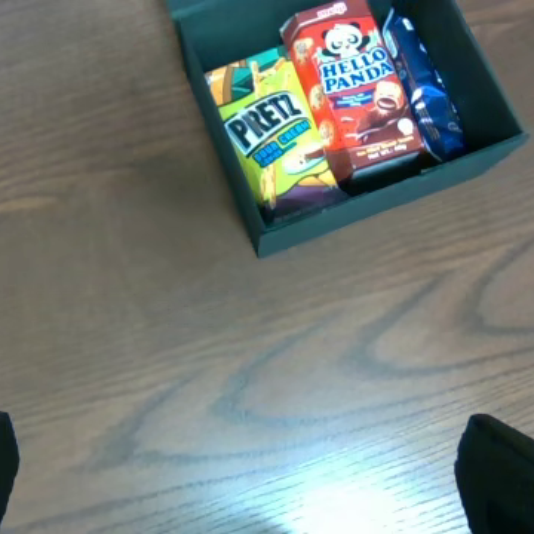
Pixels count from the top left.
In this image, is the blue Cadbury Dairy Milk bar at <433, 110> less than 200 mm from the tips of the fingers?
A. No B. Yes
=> A
